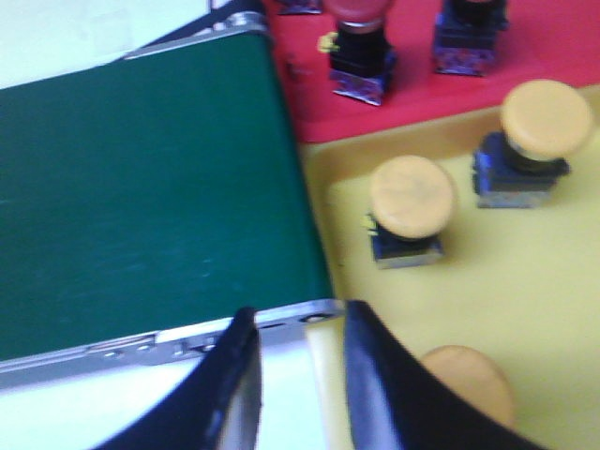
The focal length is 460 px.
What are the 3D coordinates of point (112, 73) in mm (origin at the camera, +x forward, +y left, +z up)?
(252, 100, 76)

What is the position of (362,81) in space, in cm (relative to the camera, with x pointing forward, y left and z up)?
(28.7, -4.1, 8.3)

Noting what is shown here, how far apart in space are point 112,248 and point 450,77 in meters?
0.234

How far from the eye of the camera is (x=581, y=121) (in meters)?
0.204

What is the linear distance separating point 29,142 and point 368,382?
0.753ft

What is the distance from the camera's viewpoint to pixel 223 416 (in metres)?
0.069

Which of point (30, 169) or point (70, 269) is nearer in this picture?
point (70, 269)

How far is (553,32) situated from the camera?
1.021ft

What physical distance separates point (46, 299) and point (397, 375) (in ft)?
0.607

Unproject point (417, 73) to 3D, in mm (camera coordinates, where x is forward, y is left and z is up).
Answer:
(312, -81, 95)

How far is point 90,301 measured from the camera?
20.8 centimetres

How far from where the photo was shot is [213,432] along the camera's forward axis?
0.065 m

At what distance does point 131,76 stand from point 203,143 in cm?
6.1

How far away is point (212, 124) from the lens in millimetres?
235

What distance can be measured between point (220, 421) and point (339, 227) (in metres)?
0.215

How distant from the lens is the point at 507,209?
27.2 centimetres

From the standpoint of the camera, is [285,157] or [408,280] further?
[408,280]

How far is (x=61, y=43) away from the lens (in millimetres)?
359

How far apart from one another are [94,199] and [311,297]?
0.385 feet

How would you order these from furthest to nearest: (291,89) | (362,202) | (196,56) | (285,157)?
(291,89) → (362,202) → (196,56) → (285,157)

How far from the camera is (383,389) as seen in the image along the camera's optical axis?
0.076m

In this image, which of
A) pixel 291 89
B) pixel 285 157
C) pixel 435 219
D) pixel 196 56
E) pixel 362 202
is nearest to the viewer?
pixel 435 219
